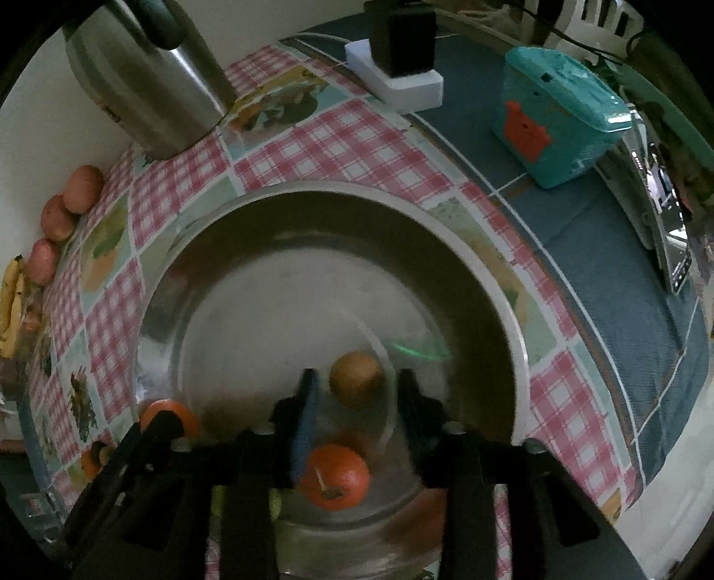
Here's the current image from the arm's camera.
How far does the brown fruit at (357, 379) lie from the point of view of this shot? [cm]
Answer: 13.5 cm
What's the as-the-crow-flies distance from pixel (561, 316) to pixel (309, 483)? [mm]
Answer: 170 mm
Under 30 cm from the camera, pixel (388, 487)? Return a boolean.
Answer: true
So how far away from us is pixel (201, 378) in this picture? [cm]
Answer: 15.8 cm
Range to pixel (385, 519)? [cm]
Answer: 12.2 cm
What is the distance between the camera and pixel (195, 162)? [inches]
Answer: 8.0 in
